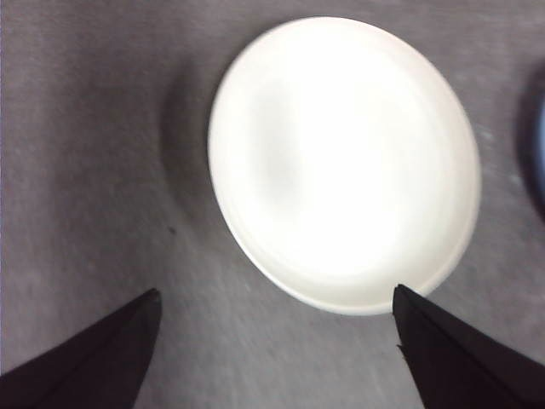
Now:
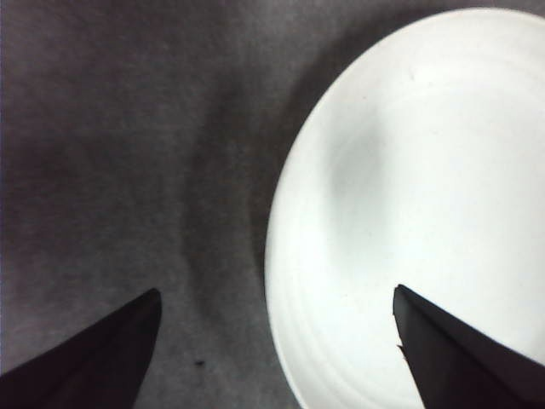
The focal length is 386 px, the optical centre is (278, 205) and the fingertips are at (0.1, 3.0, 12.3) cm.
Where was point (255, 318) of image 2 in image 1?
[207, 204]
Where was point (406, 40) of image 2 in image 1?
[295, 30]
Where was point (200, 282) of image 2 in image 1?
[171, 178]
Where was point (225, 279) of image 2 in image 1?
[187, 178]
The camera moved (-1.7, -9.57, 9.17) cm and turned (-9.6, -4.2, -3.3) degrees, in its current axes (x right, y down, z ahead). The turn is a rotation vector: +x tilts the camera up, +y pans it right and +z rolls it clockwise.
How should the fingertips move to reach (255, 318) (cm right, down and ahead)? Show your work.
Same point in image 1: (207, 204)
Lens distortion: small
Without the rotation = (207, 204) rotated by (9.6, 4.2, 3.3) degrees = (237, 136)
Parallax in y = 136 - 318 = -182 px
Pixels from centre = 136 - 205 = -69 px
Depth = (focal length * move down - pixels from centre * move ahead) / parallax = (386 * (-9.57) - (-69) * 9.17) / (-182) = (-3694.02 - (-632.73)) / (-182) = -3061.29 / (-182) = 16.8 cm
Right of the camera = (x - centre x) * depth / focal length = (255 - 278) * 16.8 / 386 = -1.0 cm
Down from the camera = (y - centre y) * depth / focal length = (318 - 205) * 16.8 / 386 = 4.9 cm
From the fingertips = (right, down, depth) - fingertips = (-1.0, 4.9, 16.8) - (0.1, 3.0, 12.3) = (-1.1, 1.9, 4.5) cm
Would the fingertips close on that exact spot? no
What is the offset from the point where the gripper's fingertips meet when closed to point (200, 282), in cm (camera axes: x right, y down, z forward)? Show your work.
Same point in image 1: (171, 178)
Lens distortion: small
Without the rotation = (171, 178) rotated by (9.6, 4.2, 3.3) degrees = (202, 107)
Parallax in y = 107 - 282 = -175 px
Pixels from centre = 107 - 205 = -98 px
Depth = (focal length * move down - pixels from centre * move ahead) / parallax = (386 * (-9.57) - (-98) * 9.17) / (-175) = (-3694.02 - (-898.66)) / (-175) = -2795.36 / (-175) = 16.0 cm
Right of the camera = (x - centre x) * depth / focal length = (200 - 278) * 16.0 / 386 = -3.2 cm
Down from the camera = (y - centre y) * depth / focal length = (282 - 205) * 16.0 / 386 = 3.2 cm
From the fingertips = (right, down, depth) - fingertips = (-3.2, 3.2, 16.0) - (0.1, 3.0, 12.3) = (-3.3, 0.2, 3.7) cm
Would the fingertips close on that exact spot? no
